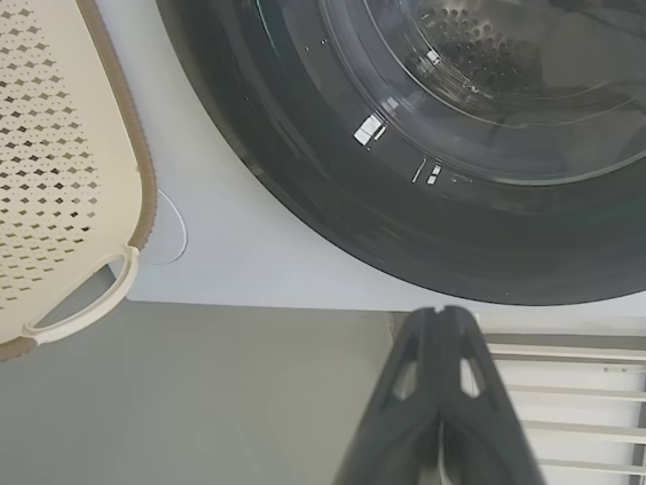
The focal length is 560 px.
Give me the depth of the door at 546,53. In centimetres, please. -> 37.9cm
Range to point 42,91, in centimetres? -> 49.0cm
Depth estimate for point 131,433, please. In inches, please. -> 26.9in
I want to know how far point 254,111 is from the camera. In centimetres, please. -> 40.5cm
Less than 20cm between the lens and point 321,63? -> No
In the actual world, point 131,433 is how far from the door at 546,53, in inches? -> 23.2in
